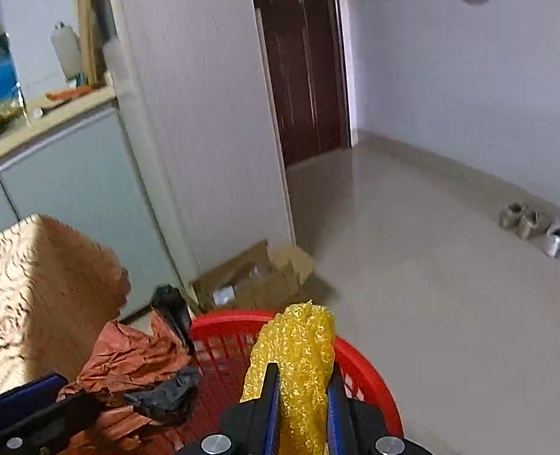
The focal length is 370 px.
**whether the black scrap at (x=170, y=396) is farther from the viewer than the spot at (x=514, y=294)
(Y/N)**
N

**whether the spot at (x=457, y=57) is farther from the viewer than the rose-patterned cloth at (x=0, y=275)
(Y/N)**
Y

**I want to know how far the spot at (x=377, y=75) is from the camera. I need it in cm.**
192.9 centimeters

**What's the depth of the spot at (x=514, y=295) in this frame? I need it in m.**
1.056 meters

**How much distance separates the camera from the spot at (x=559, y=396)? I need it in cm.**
71.5 centimeters

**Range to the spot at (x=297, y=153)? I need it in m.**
2.133 meters

